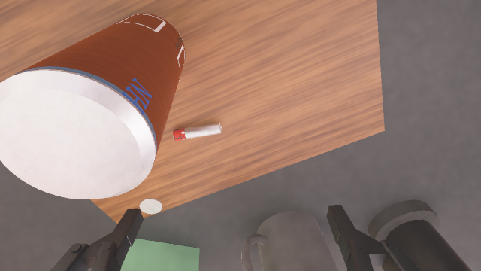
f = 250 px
forward TCP travel left to the spot at pixel (31,189) = 9 centimeters.
the coin near (150,205) forward distance from tips along the gripper's axis = 10 centimeters.
the can near (93,110) camera depth = 7 centimeters.
L/R of the spot at pixel (279,80) w.r.t. gripper = Right.
the coin near (150,205) offset from gripper (L/R) = 10 centimeters left.
